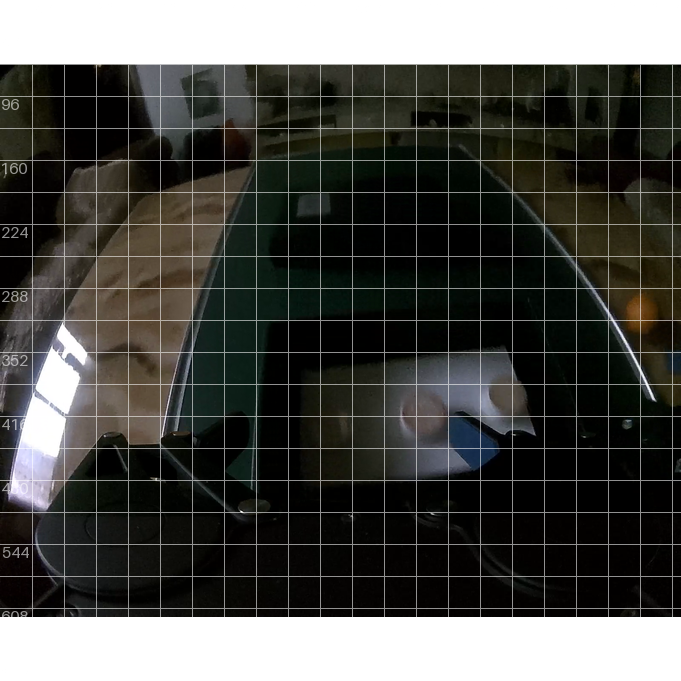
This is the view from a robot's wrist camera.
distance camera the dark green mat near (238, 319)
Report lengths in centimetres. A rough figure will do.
approx. 37 centimeters
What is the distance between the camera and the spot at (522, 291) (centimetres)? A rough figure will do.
approx. 37 centimeters
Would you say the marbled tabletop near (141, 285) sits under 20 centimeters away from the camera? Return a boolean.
false
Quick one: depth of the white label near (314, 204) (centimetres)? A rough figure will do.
approx. 43 centimeters
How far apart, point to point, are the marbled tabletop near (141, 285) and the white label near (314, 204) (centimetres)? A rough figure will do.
approx. 32 centimeters
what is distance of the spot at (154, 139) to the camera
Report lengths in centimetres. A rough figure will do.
approx. 110 centimeters
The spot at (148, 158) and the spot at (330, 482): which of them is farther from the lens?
the spot at (148, 158)
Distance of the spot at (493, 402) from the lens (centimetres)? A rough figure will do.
approx. 25 centimeters
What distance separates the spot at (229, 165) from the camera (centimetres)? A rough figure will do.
approx. 166 centimeters
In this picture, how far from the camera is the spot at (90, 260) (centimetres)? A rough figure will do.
approx. 75 centimeters
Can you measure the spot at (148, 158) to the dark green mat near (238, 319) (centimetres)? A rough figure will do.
approx. 127 centimeters
